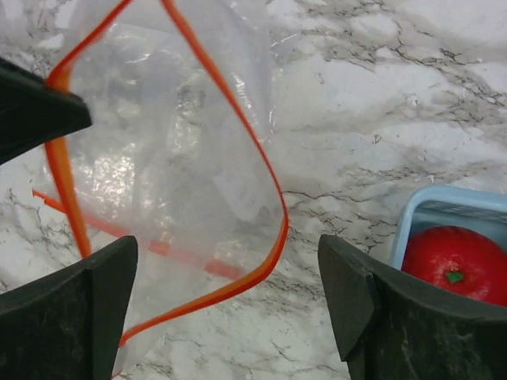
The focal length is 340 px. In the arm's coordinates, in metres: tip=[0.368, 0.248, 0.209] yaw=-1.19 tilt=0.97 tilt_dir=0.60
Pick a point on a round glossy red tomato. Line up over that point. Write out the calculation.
Round glossy red tomato: at (455, 258)
Going straight down, the gripper lands at: (291, 229)
Error right in the image: about 0.122 m
Error up in the image: about -0.018 m
Image right, in the arm's axes = (cos(yaw), sin(yaw)) = (cos(-1.19), sin(-1.19)) = (0.372, -0.928)
Image up, in the arm's axes = (-sin(yaw), cos(yaw)) = (0.928, 0.372)
Move = error right * image right + error up * image up = 0.122 * (0.372, -0.928) + (-0.018) * (0.928, 0.372) = (0.029, -0.120) m
New position = tip + move = (0.368, 0.248) + (0.029, -0.120) = (0.397, 0.128) m
Length of the move = sqrt(0.029^2 + (-0.120)^2) = 0.123 m
Lined up already (within 0.02 m)? 0.123 >= 0.02, so no
